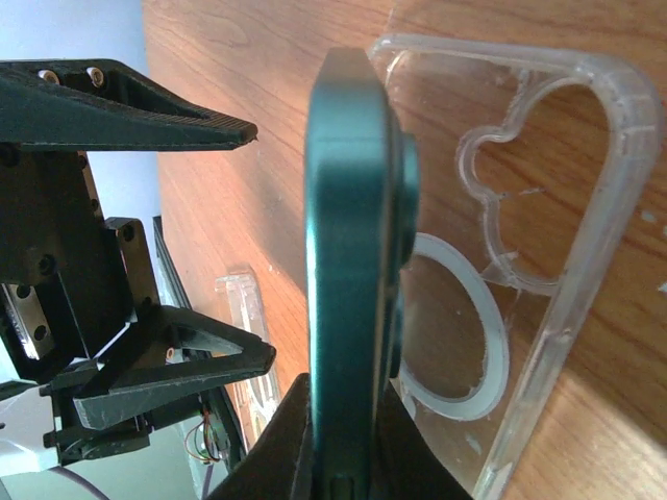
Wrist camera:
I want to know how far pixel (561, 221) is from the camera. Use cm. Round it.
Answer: 8
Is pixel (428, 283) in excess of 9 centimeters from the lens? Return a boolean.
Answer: true
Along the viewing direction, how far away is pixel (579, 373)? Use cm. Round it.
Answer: 8
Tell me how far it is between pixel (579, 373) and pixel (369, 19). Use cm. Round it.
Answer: 11
